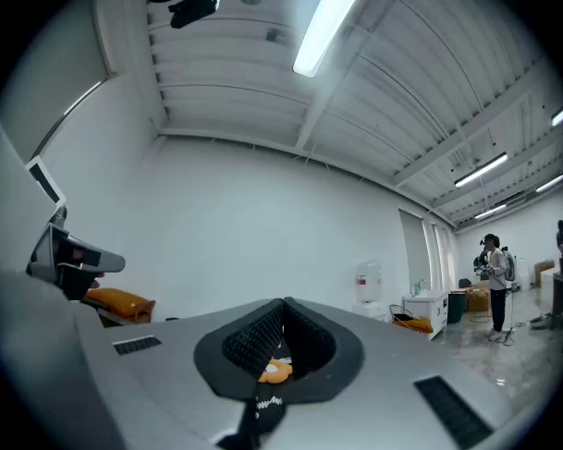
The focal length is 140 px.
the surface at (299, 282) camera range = 1.39 metres
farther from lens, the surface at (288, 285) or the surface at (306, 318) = The surface at (288, 285)
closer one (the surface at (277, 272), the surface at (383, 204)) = The surface at (277, 272)
